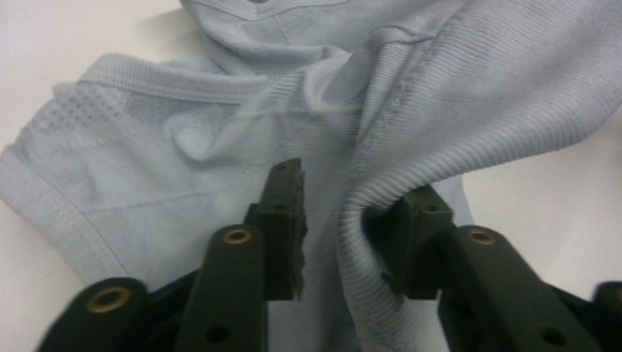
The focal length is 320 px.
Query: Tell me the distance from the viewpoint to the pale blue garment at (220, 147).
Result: The camera's distance to the pale blue garment at (220, 147) comes out to 6.6 in.
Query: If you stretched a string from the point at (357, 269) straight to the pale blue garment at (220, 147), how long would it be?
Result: In the real scene, the point at (357, 269) and the pale blue garment at (220, 147) are separated by 4.2 in, point to point.
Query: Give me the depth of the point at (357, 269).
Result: Measured from the camera, the point at (357, 269) is 3.6 in away.
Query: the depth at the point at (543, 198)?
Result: Measured from the camera, the point at (543, 198) is 8.2 in away.
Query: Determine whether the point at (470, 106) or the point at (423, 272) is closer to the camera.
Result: Looking at the point at (470, 106) and the point at (423, 272), the camera sits closer to the point at (423, 272).
